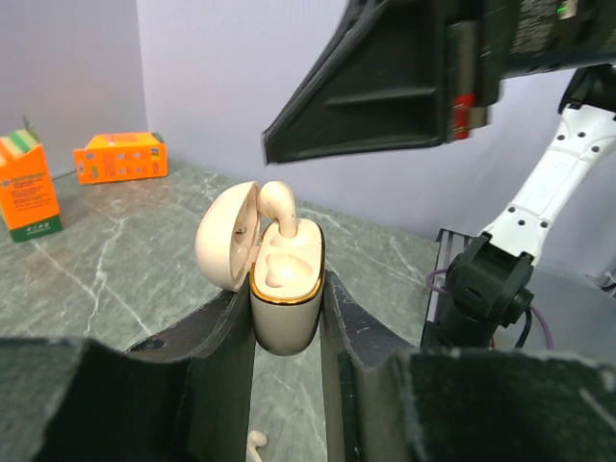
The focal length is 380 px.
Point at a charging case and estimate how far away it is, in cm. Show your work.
Pixel: (285, 269)
Endpoints: (218, 197), (317, 319)
Span in pixels = sqrt((317 - 218)^2 + (319 - 197)^2) = 157 px
Real span: about 5.0 cm
Depth = focal length * real span / span in pixels = 380 * 5.0 / 157 = 12.1 cm
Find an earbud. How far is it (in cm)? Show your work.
Pixel: (276, 201)
Endpoints: (260, 211), (295, 208)
Span in pixels = sqrt((295 - 260)^2 + (211 - 208)^2) = 35 px
Real span: about 1.3 cm
Depth = focal length * real span / span in pixels = 380 * 1.3 / 35 = 14.1 cm
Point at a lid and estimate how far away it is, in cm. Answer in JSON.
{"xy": [227, 233], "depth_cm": 10.8}
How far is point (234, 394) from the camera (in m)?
0.10
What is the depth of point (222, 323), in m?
0.09
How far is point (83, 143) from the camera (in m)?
0.76
